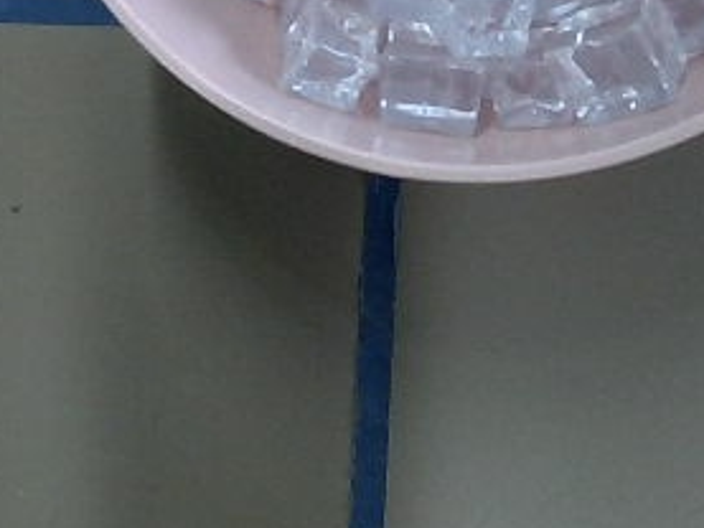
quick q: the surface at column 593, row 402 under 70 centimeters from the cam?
yep
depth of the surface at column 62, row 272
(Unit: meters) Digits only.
0.35
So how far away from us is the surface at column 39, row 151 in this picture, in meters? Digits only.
0.35
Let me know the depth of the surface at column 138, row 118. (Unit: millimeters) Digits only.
350
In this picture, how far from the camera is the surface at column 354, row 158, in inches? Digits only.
10
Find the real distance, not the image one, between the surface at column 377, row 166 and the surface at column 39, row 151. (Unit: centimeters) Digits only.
15
